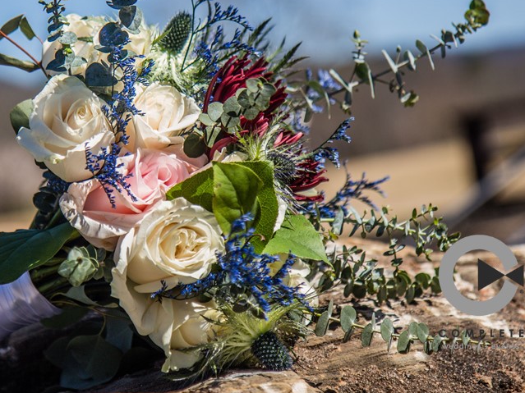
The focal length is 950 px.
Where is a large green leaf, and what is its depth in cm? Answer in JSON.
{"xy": [235, 194], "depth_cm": 49.2}
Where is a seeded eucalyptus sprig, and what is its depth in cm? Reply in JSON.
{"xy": [397, 61], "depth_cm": 58.1}
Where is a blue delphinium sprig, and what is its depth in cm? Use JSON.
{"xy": [118, 119], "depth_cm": 51.1}
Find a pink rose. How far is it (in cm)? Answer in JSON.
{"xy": [126, 206], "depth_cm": 49.8}
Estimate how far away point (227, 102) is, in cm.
50.7
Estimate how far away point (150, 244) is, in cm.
48.4
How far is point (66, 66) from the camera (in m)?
0.515
